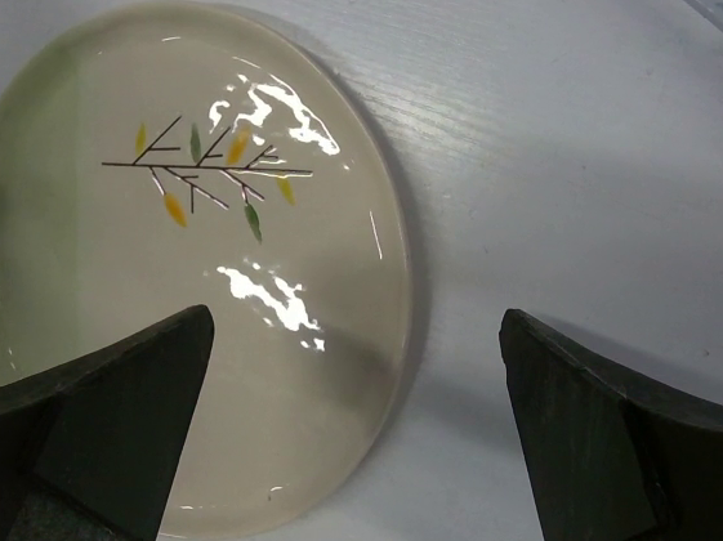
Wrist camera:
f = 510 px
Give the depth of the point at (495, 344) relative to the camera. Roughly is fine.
around 7 in
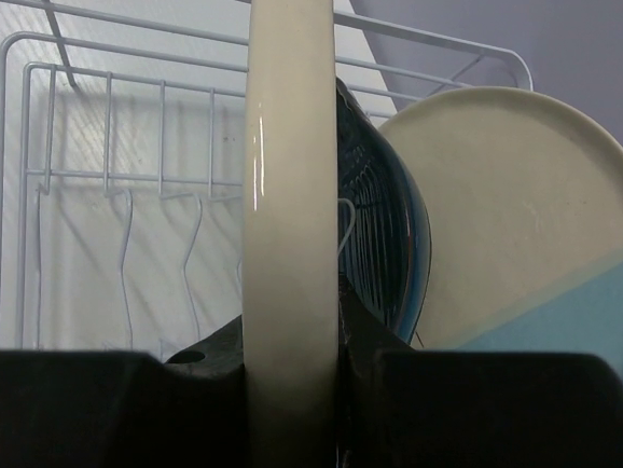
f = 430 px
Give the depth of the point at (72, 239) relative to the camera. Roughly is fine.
around 10 in
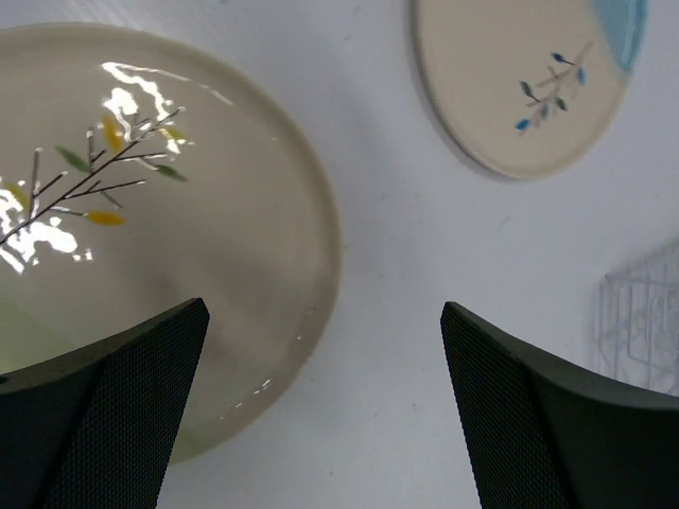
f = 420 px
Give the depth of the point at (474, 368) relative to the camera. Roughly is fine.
around 4 in
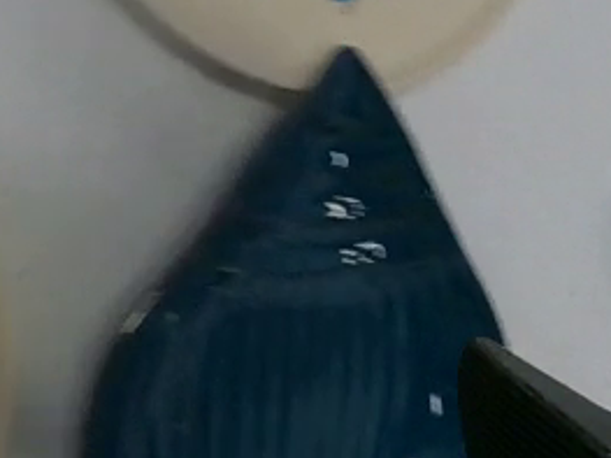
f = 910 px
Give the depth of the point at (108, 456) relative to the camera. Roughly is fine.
around 10 in
